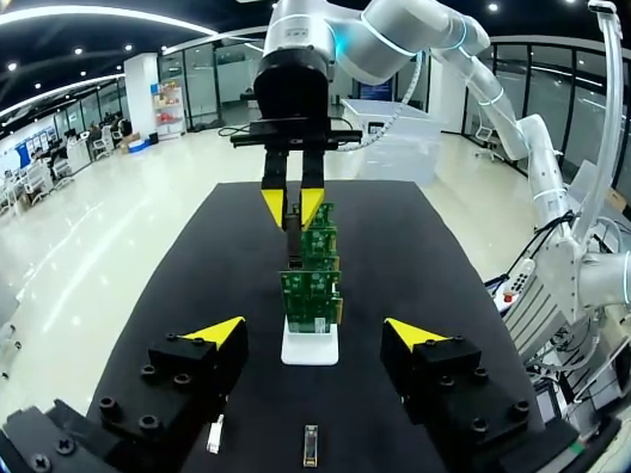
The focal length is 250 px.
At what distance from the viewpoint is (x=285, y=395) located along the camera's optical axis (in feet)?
0.91

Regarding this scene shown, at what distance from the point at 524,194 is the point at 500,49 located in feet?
9.85

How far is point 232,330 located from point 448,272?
18.62 inches

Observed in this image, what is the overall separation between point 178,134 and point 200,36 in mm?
2508

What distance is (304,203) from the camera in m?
0.23

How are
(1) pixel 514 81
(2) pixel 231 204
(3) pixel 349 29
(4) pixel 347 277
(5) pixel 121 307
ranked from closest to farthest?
(3) pixel 349 29, (4) pixel 347 277, (2) pixel 231 204, (5) pixel 121 307, (1) pixel 514 81

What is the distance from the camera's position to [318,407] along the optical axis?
265 millimetres

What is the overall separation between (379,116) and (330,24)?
7.523 ft

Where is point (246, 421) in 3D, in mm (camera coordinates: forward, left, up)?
(245, 87, -232)

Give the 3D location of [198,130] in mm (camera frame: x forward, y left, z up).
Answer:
(5231, 2831, 2526)

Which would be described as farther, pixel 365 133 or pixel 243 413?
pixel 365 133

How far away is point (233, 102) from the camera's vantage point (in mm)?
4919

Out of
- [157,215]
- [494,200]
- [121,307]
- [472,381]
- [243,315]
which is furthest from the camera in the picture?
[494,200]

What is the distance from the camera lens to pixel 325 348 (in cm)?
33.7

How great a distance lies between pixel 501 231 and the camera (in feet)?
6.44

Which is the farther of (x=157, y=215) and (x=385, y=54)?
(x=157, y=215)

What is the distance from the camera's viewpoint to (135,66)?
150.38 inches

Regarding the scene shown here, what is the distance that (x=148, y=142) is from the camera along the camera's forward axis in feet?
15.59

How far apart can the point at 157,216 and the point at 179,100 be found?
410.8 centimetres

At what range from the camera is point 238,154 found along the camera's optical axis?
12.264 ft

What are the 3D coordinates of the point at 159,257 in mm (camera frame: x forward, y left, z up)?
(1732, 1246, -175)

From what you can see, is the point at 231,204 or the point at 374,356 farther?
the point at 231,204

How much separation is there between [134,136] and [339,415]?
21.824 feet
